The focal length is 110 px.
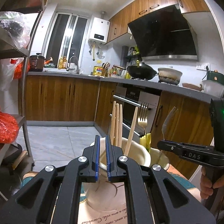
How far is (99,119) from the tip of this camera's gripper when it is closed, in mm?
1416

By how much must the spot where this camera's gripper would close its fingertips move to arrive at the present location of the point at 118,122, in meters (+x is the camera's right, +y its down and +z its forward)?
(0.023, -0.020, 0.031)

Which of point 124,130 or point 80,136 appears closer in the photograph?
point 124,130

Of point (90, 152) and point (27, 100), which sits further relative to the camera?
point (27, 100)

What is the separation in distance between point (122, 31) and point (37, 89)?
151.0cm

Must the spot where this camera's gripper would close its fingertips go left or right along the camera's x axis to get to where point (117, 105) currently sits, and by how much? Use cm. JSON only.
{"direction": "right", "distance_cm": 2.2}

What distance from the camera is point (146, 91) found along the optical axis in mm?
765

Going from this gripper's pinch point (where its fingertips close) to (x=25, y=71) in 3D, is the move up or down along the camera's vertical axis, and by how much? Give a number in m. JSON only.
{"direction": "up", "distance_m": 0.293}

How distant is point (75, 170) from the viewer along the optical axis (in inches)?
2.51

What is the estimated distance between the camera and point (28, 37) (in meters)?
0.285

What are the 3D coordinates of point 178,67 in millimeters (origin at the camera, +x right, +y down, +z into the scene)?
(797, -520, 999)

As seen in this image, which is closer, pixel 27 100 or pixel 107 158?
pixel 107 158

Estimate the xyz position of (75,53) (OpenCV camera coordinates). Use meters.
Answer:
(-0.709, -1.180, 1.796)

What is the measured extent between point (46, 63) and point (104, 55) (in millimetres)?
1161

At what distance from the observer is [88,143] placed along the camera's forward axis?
1.237m

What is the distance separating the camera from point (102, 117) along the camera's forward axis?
1425 millimetres

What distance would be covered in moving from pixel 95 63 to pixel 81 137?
1.428 m

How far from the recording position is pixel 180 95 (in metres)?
0.514

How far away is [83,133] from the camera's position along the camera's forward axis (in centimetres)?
143.9

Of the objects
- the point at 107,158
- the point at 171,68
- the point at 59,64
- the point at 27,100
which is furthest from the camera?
the point at 59,64

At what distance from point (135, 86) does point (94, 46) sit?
1.495 meters

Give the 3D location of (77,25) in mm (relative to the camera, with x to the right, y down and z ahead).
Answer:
(-671, -1827, 1587)

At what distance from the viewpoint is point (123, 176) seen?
2.65 inches

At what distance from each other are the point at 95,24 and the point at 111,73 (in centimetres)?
106.0

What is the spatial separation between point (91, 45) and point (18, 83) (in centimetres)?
148.7

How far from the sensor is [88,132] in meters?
1.492

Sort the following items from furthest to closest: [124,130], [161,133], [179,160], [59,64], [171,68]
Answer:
[59,64] > [124,130] > [171,68] > [161,133] > [179,160]
